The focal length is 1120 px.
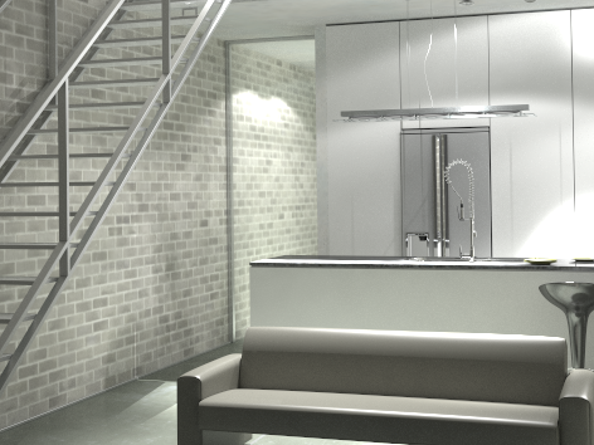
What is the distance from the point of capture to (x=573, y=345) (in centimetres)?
722

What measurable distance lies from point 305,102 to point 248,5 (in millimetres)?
2010

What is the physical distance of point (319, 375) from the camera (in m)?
6.35

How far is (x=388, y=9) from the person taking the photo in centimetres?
929

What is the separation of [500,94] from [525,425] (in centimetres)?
473

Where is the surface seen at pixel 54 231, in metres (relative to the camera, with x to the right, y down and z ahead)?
(-1.69, 0.07, 7.68)

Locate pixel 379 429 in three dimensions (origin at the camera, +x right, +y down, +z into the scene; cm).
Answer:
(40, 101, 559)

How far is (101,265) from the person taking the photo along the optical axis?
8.37 m

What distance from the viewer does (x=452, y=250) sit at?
9736mm

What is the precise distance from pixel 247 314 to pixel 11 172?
430 cm

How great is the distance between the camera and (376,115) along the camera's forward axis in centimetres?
864

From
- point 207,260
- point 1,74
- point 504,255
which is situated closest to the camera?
point 1,74

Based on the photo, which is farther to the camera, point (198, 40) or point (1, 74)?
point (198, 40)

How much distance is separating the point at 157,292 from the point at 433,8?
3.30 meters

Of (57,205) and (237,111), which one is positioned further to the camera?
(237,111)

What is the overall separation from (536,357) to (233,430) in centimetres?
165

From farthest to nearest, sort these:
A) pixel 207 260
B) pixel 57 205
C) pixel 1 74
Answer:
1. pixel 207 260
2. pixel 57 205
3. pixel 1 74

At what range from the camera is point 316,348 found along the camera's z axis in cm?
640

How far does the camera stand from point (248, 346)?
21.4ft

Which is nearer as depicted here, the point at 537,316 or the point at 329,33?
the point at 537,316

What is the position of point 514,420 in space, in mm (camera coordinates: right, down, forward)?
(1017, 932, 5437)

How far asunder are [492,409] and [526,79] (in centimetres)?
452

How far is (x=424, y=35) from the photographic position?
9781mm
